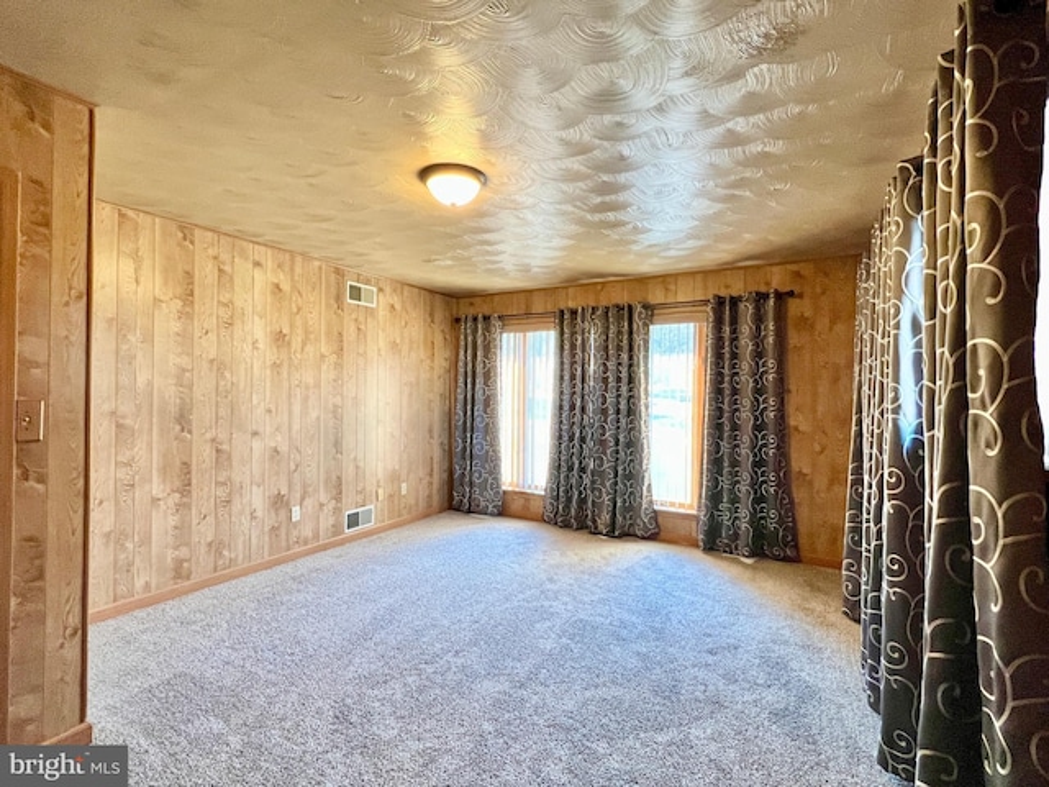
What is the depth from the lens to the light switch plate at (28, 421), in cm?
172.7
